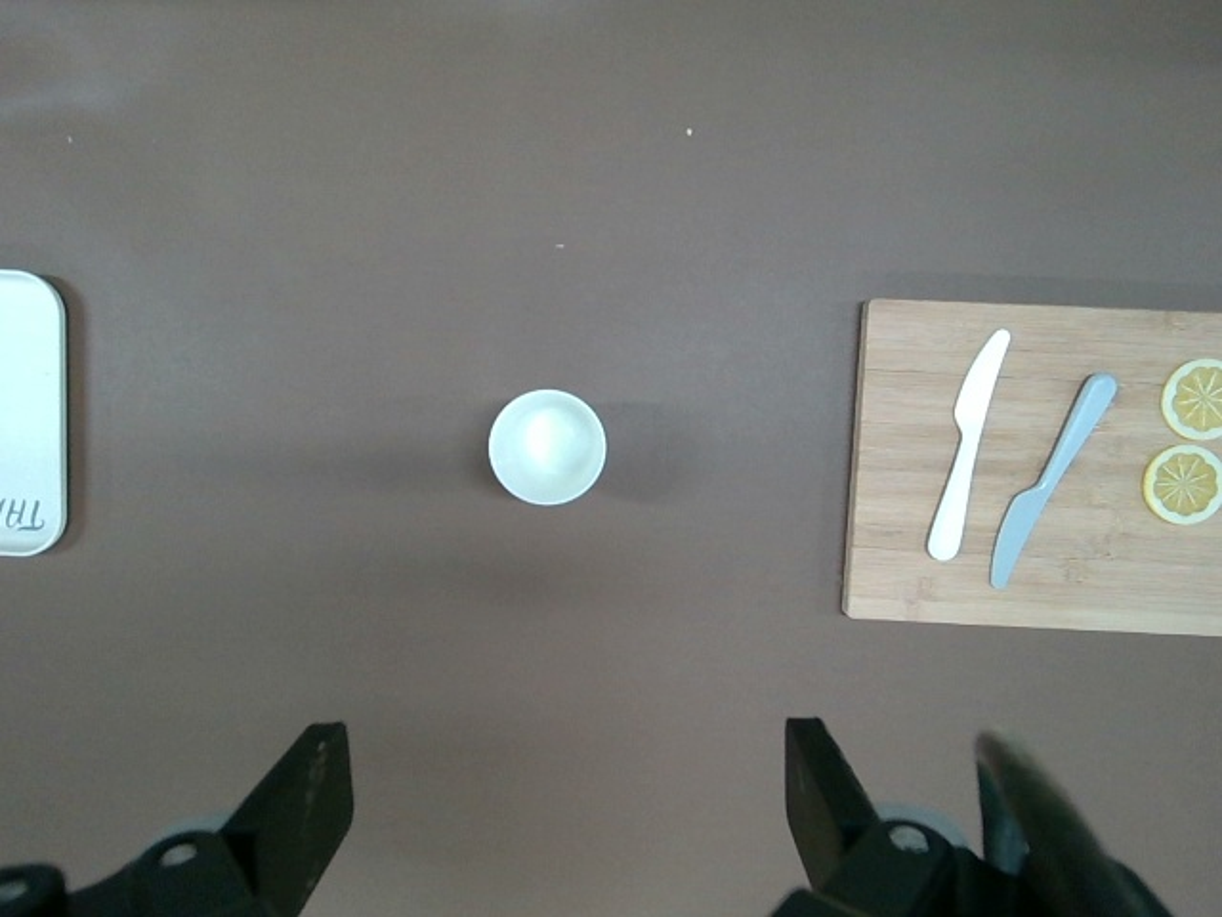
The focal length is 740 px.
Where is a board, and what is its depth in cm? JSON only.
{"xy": [1041, 469], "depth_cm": 54.3}
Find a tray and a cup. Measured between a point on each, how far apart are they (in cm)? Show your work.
Tray: pixel (29, 409), depth ≈ 57.3 cm
Cup: pixel (548, 446), depth ≈ 53.6 cm
Difference in the image plane ≈ 41.1 cm
Depth difference = 57.3 - 53.6 = 3.7 cm
Straight-line distance = √(difference in the image plane² + depth difference²) = √(41.1² + 3.7²) = 41.3 cm
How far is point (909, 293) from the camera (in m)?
0.55
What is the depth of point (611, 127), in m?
0.55
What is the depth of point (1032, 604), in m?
0.55
